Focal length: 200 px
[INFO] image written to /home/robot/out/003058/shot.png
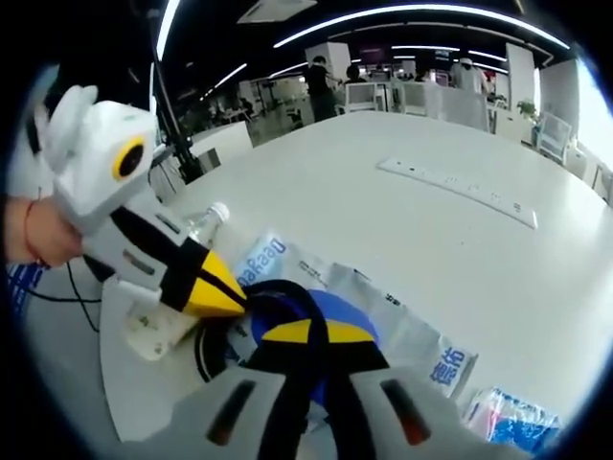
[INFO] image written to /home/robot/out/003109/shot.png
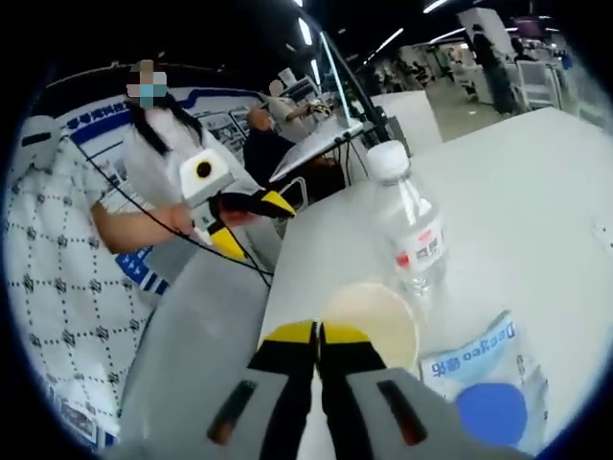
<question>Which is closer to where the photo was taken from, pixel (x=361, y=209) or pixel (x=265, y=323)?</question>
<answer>Pixel (x=265, y=323) is closer to the camera.</answer>
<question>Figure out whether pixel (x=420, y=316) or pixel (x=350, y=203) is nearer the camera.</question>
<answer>That's pixel (x=420, y=316).</answer>
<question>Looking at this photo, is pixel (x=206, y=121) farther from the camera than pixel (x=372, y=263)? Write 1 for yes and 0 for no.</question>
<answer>1</answer>
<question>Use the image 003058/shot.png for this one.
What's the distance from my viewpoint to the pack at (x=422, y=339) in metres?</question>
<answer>Close to 0.111 meters.</answer>
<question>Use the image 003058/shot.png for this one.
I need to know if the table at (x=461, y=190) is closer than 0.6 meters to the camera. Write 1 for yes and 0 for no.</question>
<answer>1</answer>
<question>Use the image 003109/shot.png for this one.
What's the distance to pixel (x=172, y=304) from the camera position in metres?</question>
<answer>About 0.262 meters from the camera.</answer>
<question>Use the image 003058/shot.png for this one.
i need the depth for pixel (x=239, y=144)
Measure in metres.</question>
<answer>It's about 1.764 meters away.</answer>
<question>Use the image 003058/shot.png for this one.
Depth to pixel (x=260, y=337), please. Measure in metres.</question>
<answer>0.138 meters from the camera.</answer>
